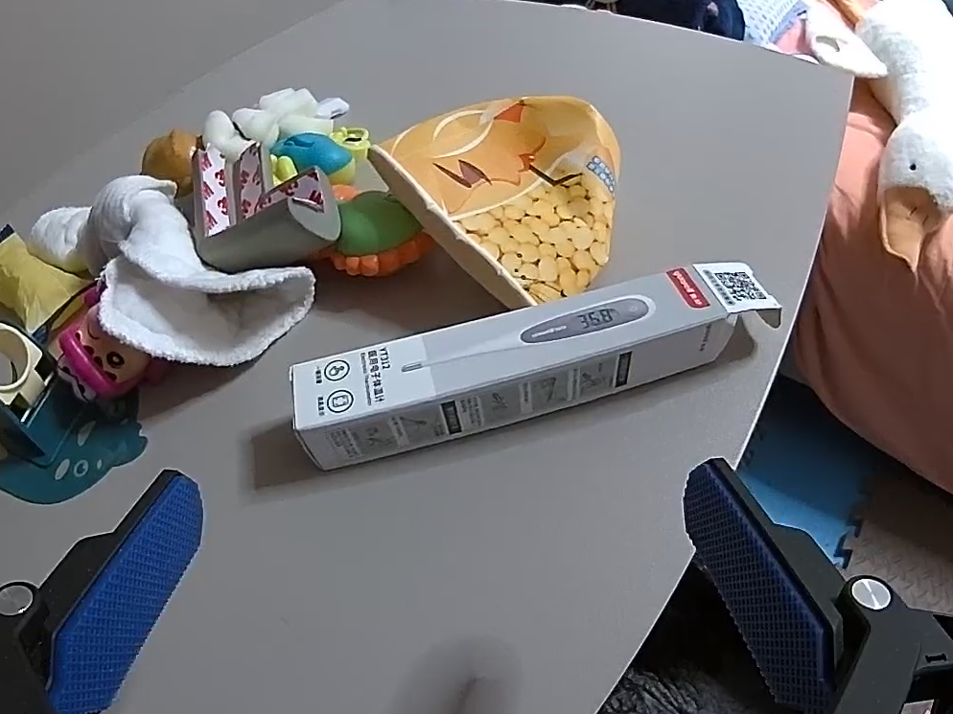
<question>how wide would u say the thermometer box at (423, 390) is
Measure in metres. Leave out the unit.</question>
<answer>0.034</answer>
